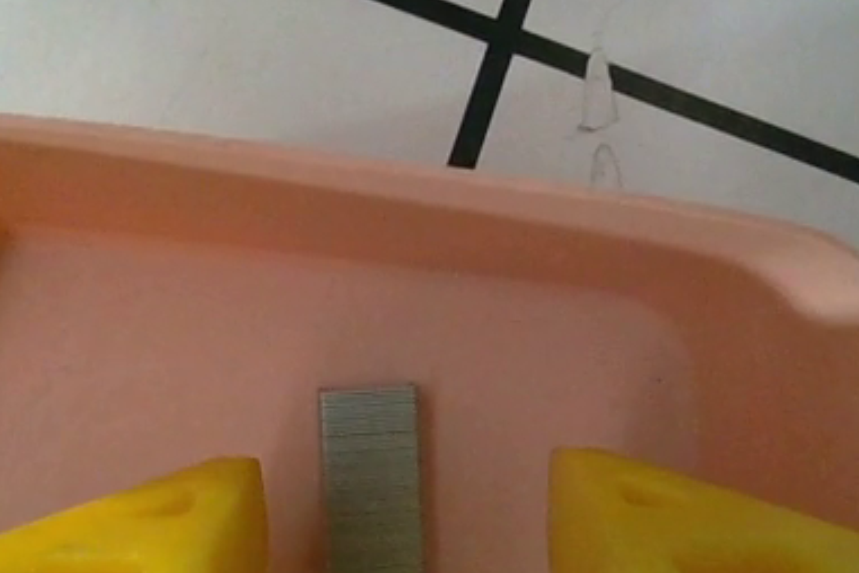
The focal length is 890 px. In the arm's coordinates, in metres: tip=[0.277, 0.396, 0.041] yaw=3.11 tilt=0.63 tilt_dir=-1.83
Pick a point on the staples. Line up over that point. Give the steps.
Staples: at (375, 490)
Going straight down, the gripper lands at: (374, 461)
Gap right in the image: about 0.000 m
Gap up in the image: about -0.004 m
Image right, in the arm's axes = (cos(yaw), sin(yaw)) = (cos(3.11), sin(3.11)) = (-1.000, 0.032)
Image up, in the arm's axes = (-sin(yaw), cos(yaw)) = (-0.032, -1.000)
Move = gap right * image right + gap up * image up = 0.000 * (-1.000, 0.032) + (-0.004) * (-0.032, -1.000) = (0.000, 0.004) m
Goal = tip + move = (0.277, 0.396) + (0.000, 0.004) = (0.277, 0.400) m
Length of the move = sqrt(0.000^2 + 0.004^2) = 0.004 m
Lined up before the move (within 0.02 m)? 0.004 < 0.02, so yes
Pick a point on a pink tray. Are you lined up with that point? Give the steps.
Pink tray: at (231, 210)
Going straight down, the gripper lands at: (374, 461)
Gap right in the image: about -0.018 m
Gap up in the image: about 0.030 m
Image right, in the arm's axes = (cos(yaw), sin(yaw)) = (cos(3.11), sin(3.11)) = (-1.000, 0.032)
Image up, in the arm's axes = (-sin(yaw), cos(yaw)) = (-0.032, -1.000)
Move = gap right * image right + gap up * image up = -0.018 * (-1.000, 0.032) + 0.030 * (-0.032, -1.000) = (0.017, -0.031) m
Goal = tip + move = (0.277, 0.396) + (0.017, -0.031) = (0.294, 0.365) m
Length of the move = sqrt(0.017^2 + (-0.031)^2) = 0.035 m
Lined up (within 0.02 m)? 0.035 >= 0.02, so no
